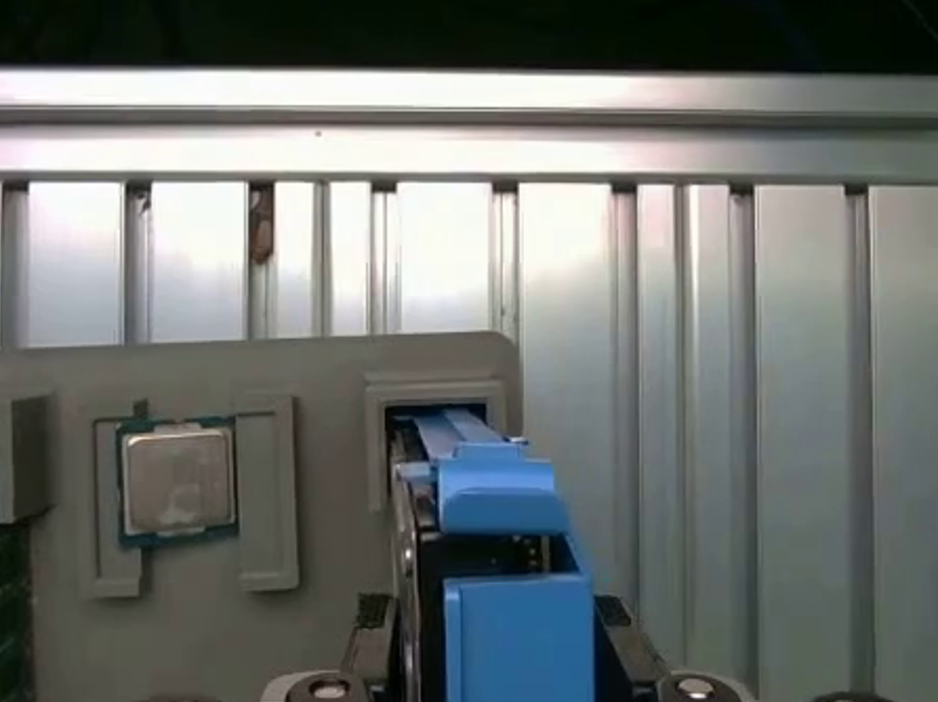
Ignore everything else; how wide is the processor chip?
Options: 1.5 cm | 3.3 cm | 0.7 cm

3.3 cm

